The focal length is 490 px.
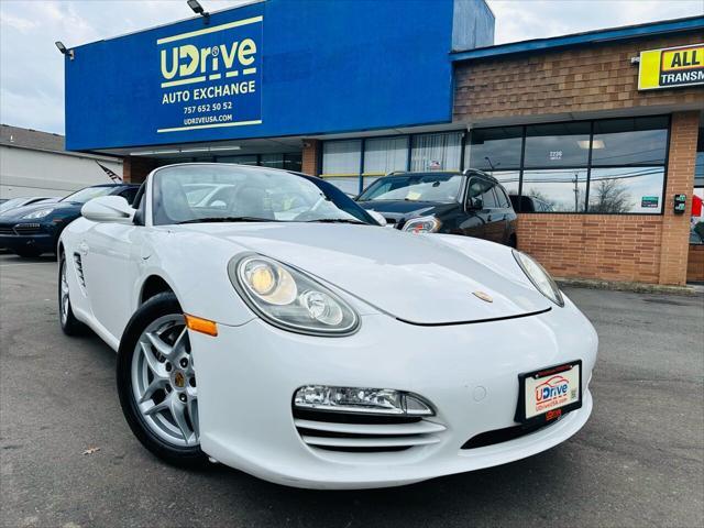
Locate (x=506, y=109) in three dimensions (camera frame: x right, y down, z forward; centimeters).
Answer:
(291, -291, 930)

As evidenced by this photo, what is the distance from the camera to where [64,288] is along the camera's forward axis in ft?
13.1

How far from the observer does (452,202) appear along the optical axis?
5.73 meters

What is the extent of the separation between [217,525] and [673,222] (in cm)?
939

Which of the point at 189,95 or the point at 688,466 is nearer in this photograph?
the point at 688,466

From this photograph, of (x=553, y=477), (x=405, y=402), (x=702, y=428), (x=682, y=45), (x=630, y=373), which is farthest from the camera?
(x=682, y=45)

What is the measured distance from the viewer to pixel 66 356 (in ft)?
11.2

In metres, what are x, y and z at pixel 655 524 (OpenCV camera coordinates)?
(1.05, 0.90, 1.72)

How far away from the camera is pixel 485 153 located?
10.4 m

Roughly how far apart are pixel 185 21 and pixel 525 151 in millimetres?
9613

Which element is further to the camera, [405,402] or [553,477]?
[553,477]

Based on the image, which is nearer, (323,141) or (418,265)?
(418,265)

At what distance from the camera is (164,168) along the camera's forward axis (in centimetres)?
290

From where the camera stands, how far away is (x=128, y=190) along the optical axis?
28.2 ft

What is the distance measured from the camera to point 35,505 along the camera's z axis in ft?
5.72

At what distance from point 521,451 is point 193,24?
14.3 metres

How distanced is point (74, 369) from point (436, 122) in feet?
27.2

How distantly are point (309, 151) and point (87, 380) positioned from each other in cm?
1001

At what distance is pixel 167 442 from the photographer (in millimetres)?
1965

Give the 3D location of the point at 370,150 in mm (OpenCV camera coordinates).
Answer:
(429, -2688, 11672)

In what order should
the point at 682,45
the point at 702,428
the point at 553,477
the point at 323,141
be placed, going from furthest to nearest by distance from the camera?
the point at 323,141
the point at 682,45
the point at 702,428
the point at 553,477

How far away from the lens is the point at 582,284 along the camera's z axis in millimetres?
8734

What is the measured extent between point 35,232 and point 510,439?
9.54 m
